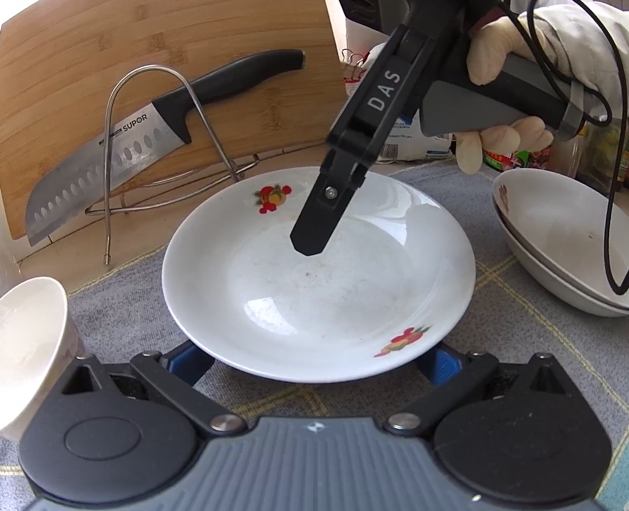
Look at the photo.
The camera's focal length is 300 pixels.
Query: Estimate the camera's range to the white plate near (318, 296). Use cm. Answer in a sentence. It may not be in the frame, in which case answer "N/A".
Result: From where the picture was taken, the white plate near (318, 296) is about 17 cm away.
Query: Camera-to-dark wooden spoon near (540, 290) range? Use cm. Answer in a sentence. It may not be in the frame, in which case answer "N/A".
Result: N/A
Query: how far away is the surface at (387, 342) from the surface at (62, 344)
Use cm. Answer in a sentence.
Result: Measured in 3D, the distance from the surface at (62, 344) to the surface at (387, 342) is 16 cm.
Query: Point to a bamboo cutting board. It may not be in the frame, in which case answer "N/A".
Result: (155, 48)
